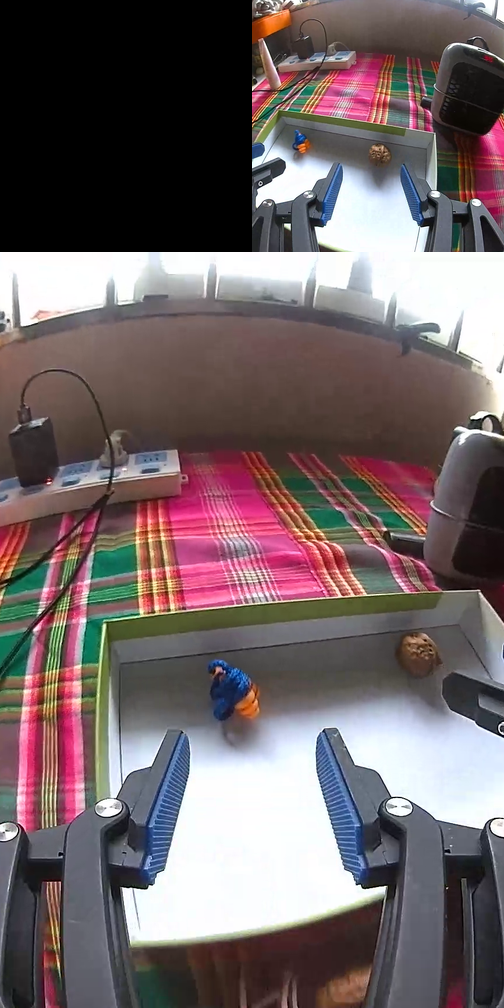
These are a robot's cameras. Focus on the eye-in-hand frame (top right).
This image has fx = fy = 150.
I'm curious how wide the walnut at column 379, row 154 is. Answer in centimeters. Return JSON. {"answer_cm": 2.6}
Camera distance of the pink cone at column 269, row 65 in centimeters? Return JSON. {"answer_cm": 26.5}
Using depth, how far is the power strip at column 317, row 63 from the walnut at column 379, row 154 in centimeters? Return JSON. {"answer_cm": 31.6}
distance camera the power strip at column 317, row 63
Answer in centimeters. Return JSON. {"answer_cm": 34.4}
